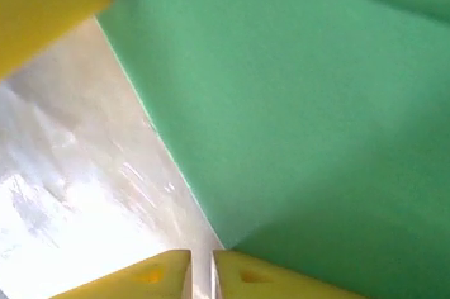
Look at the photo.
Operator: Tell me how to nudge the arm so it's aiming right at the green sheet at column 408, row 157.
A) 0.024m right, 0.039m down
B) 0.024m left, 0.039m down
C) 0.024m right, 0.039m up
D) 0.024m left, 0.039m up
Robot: C
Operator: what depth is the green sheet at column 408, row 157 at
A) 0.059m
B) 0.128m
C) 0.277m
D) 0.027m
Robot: A
